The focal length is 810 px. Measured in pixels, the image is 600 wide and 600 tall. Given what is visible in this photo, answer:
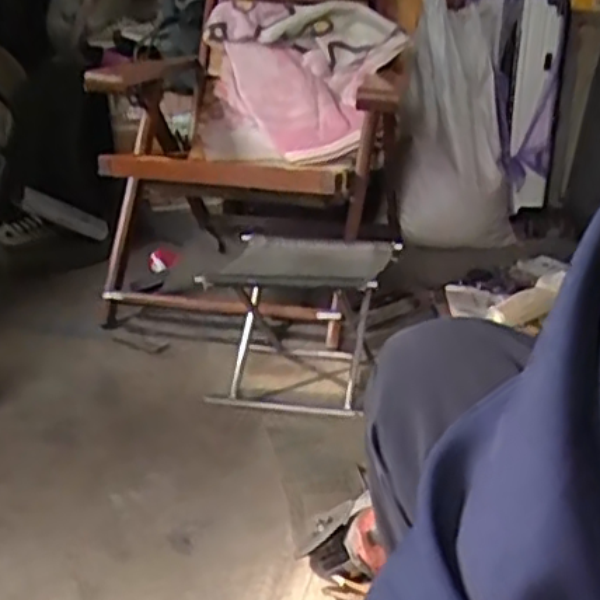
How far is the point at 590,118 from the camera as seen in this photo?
168.1cm

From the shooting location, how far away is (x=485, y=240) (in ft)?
6.043

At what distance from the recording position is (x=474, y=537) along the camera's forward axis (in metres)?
0.343

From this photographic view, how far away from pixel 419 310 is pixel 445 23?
0.545 metres

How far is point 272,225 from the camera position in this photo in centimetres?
199.1

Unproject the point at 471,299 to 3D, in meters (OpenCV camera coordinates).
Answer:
(0.320, -0.001, 1.511)

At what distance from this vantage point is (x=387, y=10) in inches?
56.48

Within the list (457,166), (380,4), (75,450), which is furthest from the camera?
(457,166)

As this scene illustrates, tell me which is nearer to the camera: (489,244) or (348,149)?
(348,149)

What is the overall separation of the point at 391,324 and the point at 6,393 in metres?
0.695

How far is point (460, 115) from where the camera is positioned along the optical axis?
1663mm

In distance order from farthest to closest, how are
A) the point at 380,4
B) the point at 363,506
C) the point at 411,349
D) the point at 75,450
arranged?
1. the point at 380,4
2. the point at 75,450
3. the point at 363,506
4. the point at 411,349

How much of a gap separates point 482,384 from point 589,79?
4.404ft

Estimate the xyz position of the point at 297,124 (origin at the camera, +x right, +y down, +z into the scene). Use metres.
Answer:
(-0.004, -0.322, 1.486)

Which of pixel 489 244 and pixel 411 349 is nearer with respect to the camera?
pixel 411 349

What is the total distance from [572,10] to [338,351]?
0.801 meters

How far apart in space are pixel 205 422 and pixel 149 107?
55.2 cm

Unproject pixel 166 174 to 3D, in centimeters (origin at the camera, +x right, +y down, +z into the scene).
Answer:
(-24.2, -22.7, 147.5)

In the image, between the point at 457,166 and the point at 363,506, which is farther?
the point at 457,166

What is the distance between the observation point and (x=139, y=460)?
1.202 m

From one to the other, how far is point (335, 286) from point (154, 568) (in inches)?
18.82

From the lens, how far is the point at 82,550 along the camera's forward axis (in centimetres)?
104.2

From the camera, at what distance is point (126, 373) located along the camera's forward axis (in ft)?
4.882
